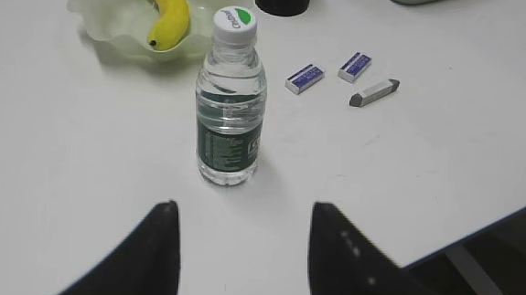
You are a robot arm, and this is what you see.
Operator: If the eraser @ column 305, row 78 tows the banana behind it, which way is the pair heading in the image, left or right?
Robot: right
Operator: If x were measured rightward from the left edge, which of the banana and the image centre would have the higher x, the object or the centre?
Robot: the centre
Operator: After mirroring the image left-to-right, which would appear higher, the eraser or the banana?
Robot: the banana
Operator: If you crop this photo from the bottom edge upward, is the banana the last of the two to be cut away, compared with the eraser?
Robot: yes
